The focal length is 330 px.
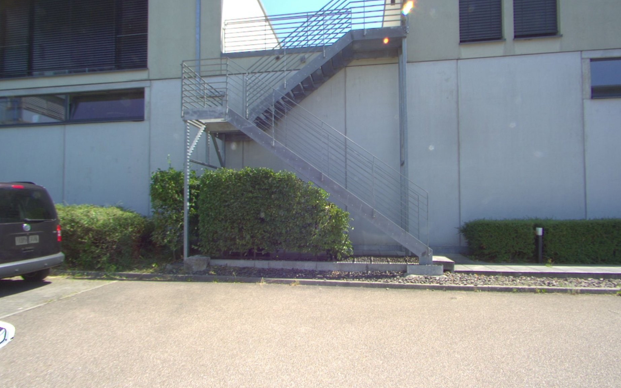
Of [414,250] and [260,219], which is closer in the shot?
[414,250]

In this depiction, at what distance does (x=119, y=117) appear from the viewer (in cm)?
1002

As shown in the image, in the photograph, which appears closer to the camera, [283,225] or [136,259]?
[283,225]

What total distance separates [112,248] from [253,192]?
11.0 ft

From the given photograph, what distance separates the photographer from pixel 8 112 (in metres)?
11.1

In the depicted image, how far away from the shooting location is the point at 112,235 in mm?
7142

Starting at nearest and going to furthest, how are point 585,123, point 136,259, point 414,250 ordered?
point 414,250 < point 136,259 < point 585,123

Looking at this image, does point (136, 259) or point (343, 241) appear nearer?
point (343, 241)

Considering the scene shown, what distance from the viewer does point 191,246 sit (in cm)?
805

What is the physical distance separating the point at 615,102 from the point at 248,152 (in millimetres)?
9171

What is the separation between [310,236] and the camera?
21.9 feet

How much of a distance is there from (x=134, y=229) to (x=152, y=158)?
2.90 metres

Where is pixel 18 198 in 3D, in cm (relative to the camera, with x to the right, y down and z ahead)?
(-576, 9, 647)

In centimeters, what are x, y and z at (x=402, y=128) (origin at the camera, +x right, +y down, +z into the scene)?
(231, -159, 839)

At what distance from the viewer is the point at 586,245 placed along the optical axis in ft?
22.6

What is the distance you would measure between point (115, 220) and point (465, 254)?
825 cm

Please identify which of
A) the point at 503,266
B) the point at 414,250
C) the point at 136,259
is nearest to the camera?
the point at 414,250

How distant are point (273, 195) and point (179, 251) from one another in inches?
107

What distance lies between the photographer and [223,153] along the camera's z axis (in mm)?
9216

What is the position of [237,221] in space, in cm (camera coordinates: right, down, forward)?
(-158, 57, 710)

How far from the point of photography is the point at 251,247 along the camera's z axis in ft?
22.6

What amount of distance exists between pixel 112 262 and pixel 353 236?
5666mm

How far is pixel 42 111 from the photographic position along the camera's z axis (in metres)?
11.0
